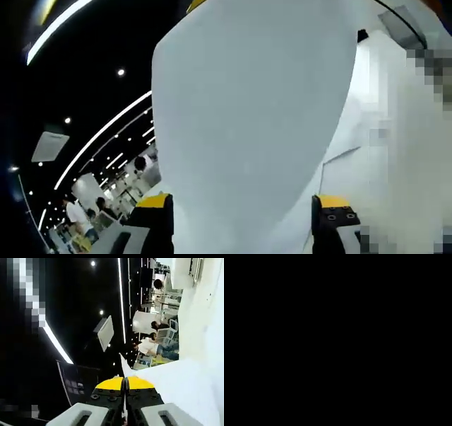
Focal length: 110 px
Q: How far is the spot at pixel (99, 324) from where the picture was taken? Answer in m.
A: 3.39 meters
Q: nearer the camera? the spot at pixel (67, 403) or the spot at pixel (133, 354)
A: the spot at pixel (67, 403)
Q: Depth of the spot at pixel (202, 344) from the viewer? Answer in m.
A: 0.34 meters
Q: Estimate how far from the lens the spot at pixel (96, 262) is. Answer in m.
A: 2.52 meters
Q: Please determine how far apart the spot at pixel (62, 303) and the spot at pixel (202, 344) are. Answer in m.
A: 2.49 meters
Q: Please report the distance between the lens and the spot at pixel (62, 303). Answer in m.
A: 2.17 meters
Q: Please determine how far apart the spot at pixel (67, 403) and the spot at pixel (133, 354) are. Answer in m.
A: 4.06 meters
